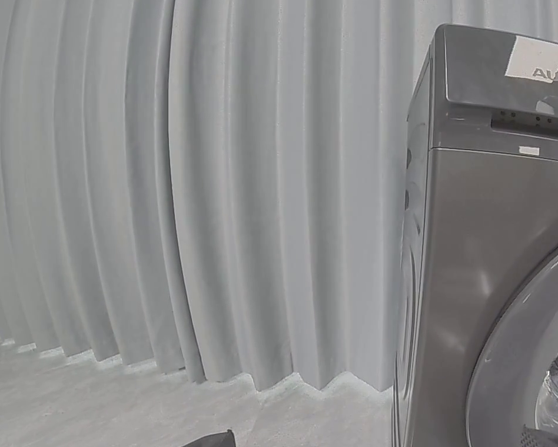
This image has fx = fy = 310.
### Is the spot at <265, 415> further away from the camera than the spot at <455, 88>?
Yes.

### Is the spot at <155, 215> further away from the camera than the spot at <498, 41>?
Yes.

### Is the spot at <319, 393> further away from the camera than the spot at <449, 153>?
Yes.

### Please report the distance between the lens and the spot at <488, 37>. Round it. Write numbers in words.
Nine inches.

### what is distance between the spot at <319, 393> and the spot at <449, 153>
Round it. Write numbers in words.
Thirty-five inches.

